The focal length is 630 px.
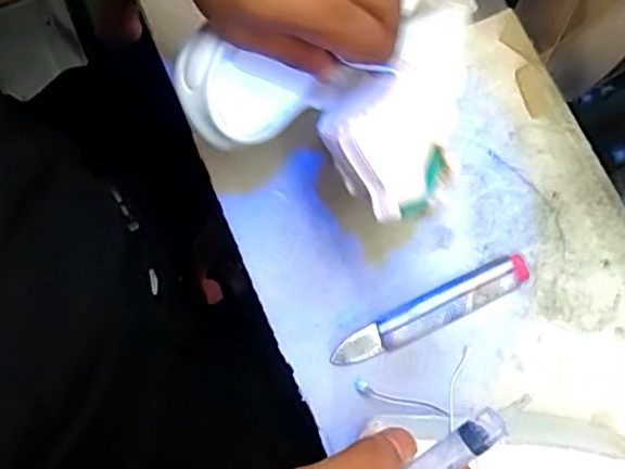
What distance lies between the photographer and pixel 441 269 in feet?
1.633

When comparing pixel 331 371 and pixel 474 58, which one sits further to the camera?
pixel 474 58

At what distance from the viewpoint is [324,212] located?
0.509m

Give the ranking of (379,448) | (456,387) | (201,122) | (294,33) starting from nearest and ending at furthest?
(379,448) < (294,33) < (201,122) < (456,387)

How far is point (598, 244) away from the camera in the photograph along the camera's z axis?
0.502m

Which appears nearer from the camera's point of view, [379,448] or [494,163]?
[379,448]

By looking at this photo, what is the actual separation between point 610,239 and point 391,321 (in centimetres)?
19.2

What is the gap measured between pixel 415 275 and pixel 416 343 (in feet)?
0.176

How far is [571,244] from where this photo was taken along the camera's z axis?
50.2cm

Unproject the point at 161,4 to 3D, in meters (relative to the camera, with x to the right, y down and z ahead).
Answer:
(-0.137, -0.208, 0.567)

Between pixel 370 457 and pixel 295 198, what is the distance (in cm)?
25.6

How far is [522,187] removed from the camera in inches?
20.18

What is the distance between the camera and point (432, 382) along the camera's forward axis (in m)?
0.478

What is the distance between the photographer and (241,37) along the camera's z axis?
0.349 metres

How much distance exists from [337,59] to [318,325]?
0.682 feet

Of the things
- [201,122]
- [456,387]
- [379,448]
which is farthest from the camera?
[456,387]

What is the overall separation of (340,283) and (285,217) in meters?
0.070

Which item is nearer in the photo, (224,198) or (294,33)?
(294,33)

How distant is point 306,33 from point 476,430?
0.222m

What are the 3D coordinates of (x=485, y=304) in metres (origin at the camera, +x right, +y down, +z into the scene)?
(0.134, 0.054, 0.483)

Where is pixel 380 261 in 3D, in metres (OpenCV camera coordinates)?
(0.054, 0.021, 0.500)

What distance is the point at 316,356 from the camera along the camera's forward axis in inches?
19.00

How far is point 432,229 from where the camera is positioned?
50.4 cm
